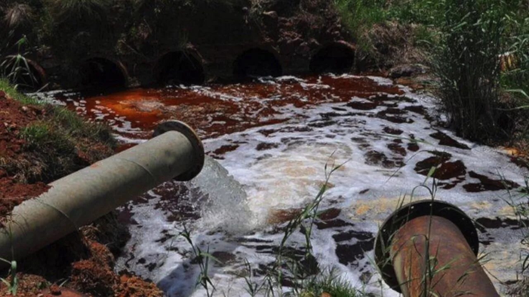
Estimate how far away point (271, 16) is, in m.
11.117
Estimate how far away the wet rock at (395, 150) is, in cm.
766.4
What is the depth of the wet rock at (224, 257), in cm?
520.7
